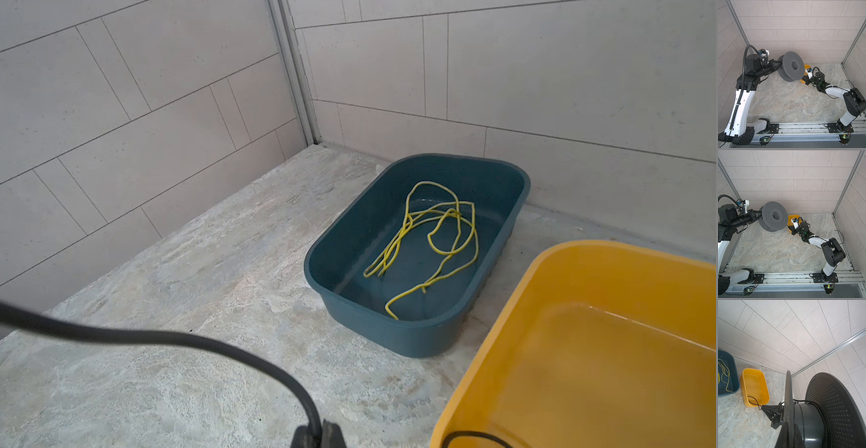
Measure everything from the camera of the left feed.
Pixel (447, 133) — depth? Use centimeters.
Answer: 51.7
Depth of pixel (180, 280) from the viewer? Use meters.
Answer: 0.451
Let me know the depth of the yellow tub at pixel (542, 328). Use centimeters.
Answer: 30.2
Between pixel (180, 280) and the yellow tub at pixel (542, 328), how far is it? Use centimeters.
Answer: 44.8
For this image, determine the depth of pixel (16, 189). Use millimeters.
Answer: 448
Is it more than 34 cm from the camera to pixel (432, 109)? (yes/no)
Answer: yes
